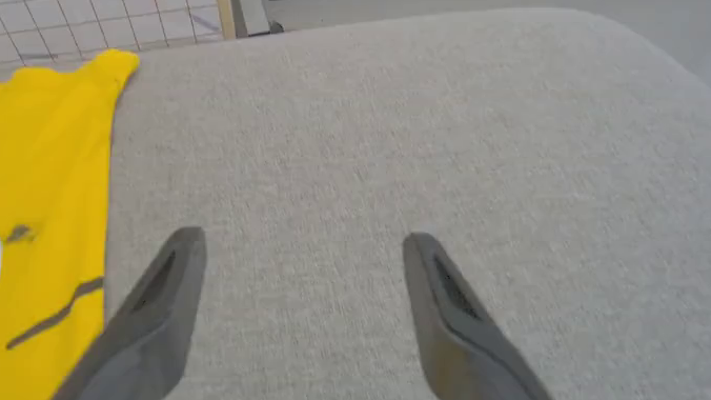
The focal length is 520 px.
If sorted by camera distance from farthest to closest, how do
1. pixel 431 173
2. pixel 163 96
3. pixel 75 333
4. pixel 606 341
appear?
pixel 163 96, pixel 431 173, pixel 606 341, pixel 75 333

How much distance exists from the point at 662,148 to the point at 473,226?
0.139 m

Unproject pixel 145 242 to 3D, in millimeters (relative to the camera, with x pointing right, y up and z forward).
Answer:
(-102, -21, 244)

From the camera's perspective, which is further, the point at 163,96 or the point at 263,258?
the point at 163,96

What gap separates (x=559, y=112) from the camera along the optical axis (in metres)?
0.335

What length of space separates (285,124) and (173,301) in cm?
22.7

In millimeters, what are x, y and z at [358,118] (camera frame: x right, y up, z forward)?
(2, 49, 313)

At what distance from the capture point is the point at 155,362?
8.3 centimetres

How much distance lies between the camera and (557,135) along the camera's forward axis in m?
0.321

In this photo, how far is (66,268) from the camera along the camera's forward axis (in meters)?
0.230

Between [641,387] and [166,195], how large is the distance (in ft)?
0.766

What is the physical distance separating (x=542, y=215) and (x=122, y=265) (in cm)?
21.1

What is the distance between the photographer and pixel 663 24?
109.5 centimetres

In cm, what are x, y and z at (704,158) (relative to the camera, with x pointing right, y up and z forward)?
(20.1, 2.4, 32.6)

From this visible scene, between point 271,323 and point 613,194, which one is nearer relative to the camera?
point 271,323

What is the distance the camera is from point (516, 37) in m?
0.393

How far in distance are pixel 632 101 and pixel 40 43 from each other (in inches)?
33.58

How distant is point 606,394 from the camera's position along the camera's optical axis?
0.739 ft

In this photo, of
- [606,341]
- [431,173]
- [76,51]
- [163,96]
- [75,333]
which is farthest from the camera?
[76,51]

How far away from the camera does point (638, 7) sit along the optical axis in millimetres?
1136

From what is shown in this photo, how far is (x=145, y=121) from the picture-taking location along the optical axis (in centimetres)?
30.6

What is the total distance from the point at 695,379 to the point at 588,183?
4.21 inches

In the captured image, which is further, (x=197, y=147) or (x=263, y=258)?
(x=197, y=147)
